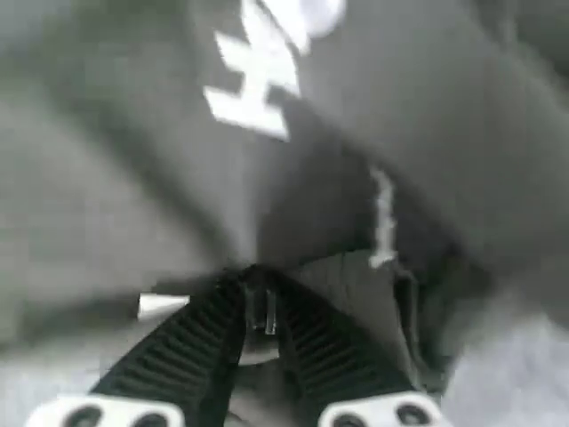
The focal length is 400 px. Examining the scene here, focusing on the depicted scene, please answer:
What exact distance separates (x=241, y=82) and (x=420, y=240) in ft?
0.228

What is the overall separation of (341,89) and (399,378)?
6.8 cm

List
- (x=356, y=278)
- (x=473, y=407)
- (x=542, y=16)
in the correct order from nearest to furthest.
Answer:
(x=542, y=16)
(x=356, y=278)
(x=473, y=407)

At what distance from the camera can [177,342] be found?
9.6 cm

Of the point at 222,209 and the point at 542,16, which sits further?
the point at 222,209

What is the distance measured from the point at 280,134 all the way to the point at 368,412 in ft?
0.239

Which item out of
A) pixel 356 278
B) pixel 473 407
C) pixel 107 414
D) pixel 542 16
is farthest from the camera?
pixel 473 407

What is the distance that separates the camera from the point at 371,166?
0.116 meters

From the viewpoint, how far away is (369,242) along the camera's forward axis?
124 mm

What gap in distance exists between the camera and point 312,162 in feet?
0.384

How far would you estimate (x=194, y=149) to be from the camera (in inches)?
4.57

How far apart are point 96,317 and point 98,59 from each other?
0.086m

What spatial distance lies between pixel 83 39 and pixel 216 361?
0.083 meters

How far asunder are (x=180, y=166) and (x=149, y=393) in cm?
6.2

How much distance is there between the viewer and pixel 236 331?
0.358 feet

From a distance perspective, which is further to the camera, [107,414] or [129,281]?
[129,281]

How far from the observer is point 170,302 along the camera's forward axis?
0.138m

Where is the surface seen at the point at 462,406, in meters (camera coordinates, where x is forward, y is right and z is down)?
(0.181, 0.076, 0.086)

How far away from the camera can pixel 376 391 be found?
82mm

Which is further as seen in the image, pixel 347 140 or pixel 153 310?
pixel 153 310

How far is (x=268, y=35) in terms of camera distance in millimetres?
99

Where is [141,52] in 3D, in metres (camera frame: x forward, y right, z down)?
(0.100, -0.037, -0.040)

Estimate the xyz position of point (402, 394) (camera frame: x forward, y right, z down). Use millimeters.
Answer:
(80, 22, 36)
